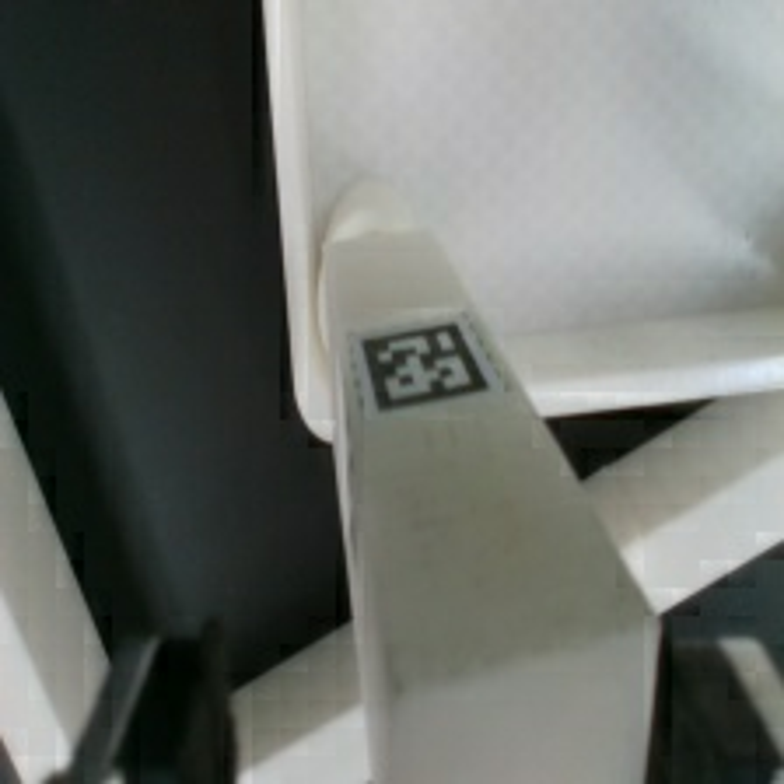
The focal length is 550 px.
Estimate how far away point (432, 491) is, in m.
0.08
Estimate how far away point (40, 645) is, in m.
0.19
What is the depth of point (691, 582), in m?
0.20
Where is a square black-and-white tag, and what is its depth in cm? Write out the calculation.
Position in the image: (432, 362)
Edges: (363, 375), (483, 352)
Size in pixels = √((483 - 363)² + (375 - 352)²) = 122 px
Actual size ≈ 2.3 cm
Depth = focal length · actual size / size in pixels = 550 · 2.3 / 122 = 10.4 cm
